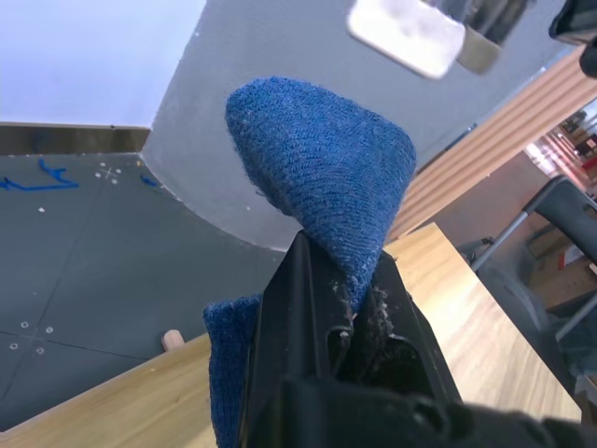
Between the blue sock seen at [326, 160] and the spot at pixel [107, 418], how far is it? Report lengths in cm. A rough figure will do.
Approx. 20 cm
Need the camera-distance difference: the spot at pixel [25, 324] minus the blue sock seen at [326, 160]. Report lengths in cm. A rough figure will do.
Approx. 66 cm
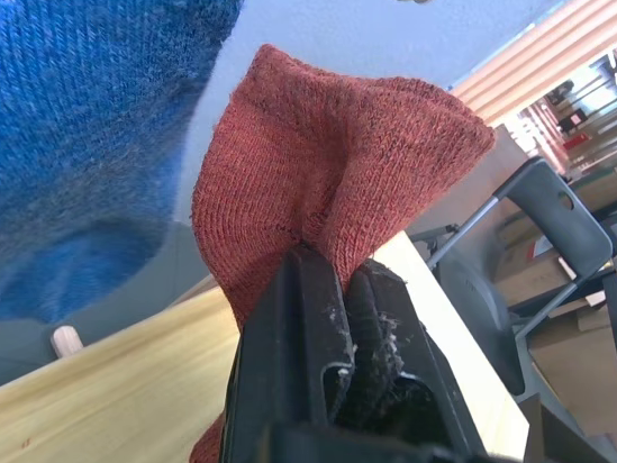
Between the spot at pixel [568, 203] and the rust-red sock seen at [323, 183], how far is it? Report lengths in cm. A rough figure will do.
Approx. 129 cm
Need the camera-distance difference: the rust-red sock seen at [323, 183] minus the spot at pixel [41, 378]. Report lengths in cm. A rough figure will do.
Approx. -10 cm
